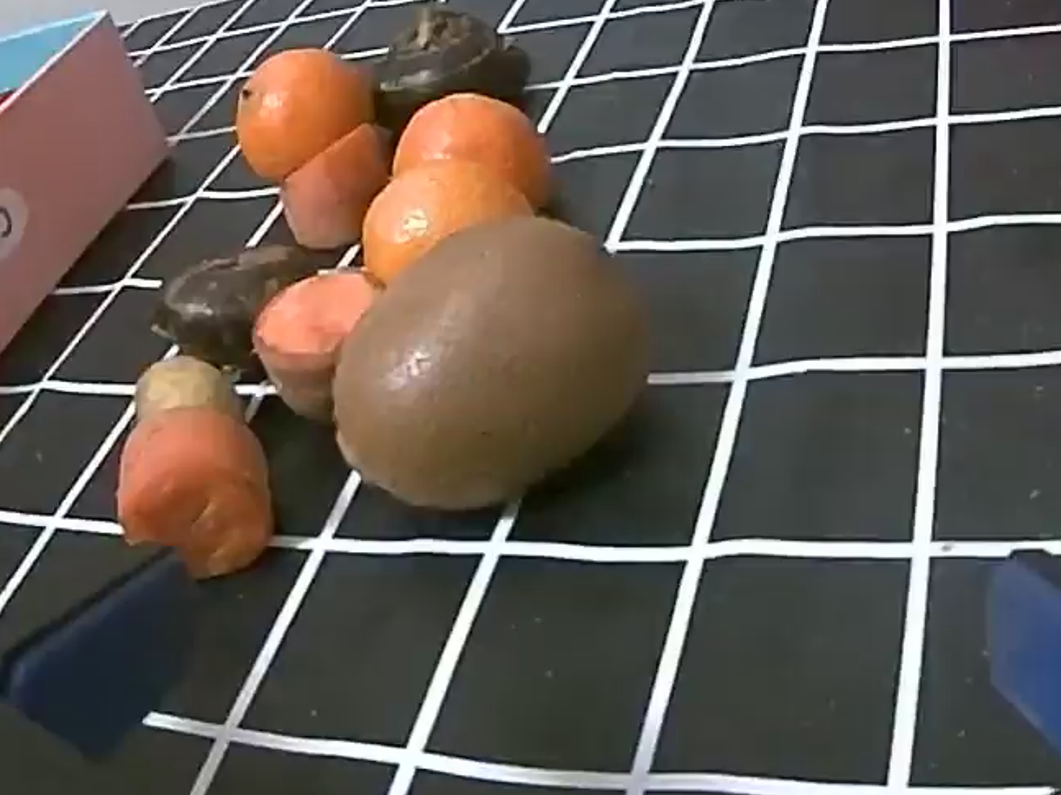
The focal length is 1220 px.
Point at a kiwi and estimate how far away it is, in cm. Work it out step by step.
Pixel: (500, 358)
Endpoints: (348, 458), (623, 274)
Apparent span = √((623 − 348)² + (458 − 274)²) = 331 px
Physical span ≈ 6.0 cm
Distance from the camera = focal length × physical span / apparent span = 1220 × 6.0 / 331 = 22.1 cm
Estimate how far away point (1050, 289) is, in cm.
23.3
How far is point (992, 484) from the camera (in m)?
0.20
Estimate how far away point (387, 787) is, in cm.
17.8
